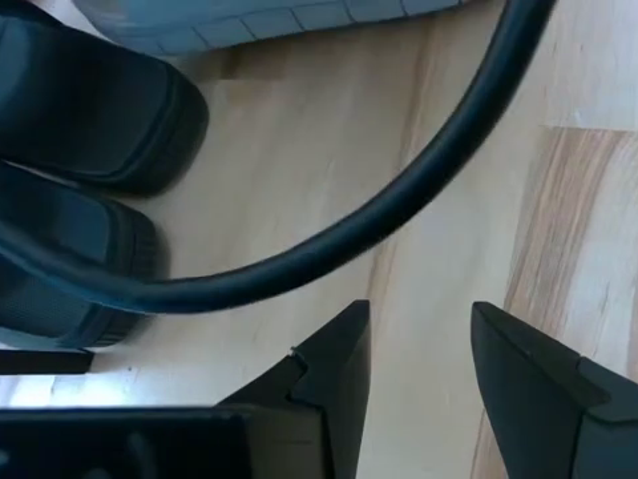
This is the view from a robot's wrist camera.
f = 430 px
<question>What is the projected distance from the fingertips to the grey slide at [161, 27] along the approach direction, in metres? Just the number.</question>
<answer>0.136</answer>
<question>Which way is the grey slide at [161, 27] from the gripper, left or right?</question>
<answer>left</answer>
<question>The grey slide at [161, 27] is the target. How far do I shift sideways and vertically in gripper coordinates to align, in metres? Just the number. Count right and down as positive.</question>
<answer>(-0.119, -0.084)</answer>
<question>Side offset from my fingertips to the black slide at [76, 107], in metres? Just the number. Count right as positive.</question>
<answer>-0.179</answer>
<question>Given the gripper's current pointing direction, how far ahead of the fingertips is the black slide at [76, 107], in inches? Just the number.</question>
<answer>5.8</answer>
